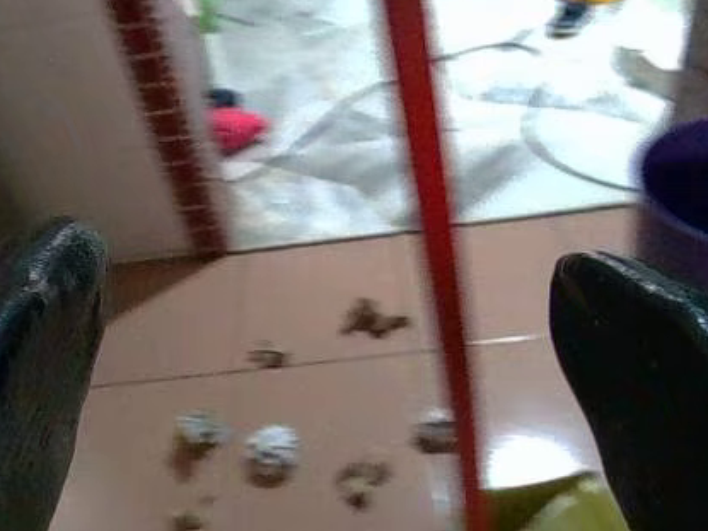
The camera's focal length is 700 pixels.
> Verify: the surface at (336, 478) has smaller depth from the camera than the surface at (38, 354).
nope
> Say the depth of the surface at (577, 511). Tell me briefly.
Roughly 0.869 meters.
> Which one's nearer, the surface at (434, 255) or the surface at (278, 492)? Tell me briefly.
It's the surface at (434, 255).
